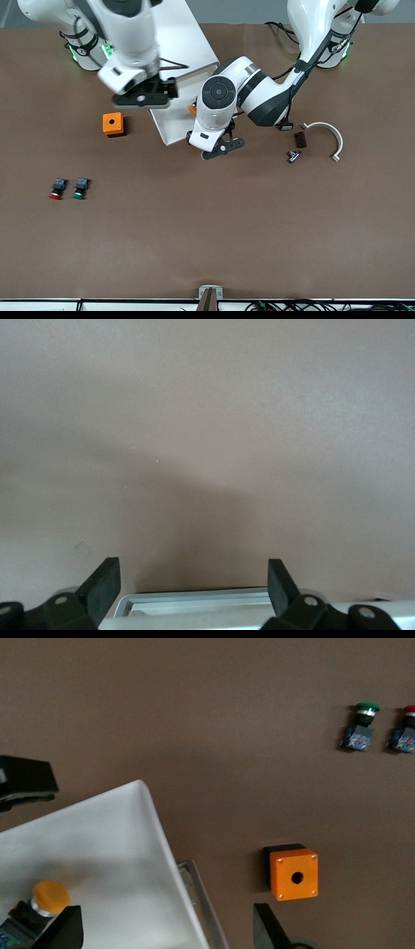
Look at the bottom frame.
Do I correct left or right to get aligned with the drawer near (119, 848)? left
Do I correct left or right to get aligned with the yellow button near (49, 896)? left
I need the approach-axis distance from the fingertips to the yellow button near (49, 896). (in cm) 11.5cm
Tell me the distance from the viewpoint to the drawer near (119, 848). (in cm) 30.3cm
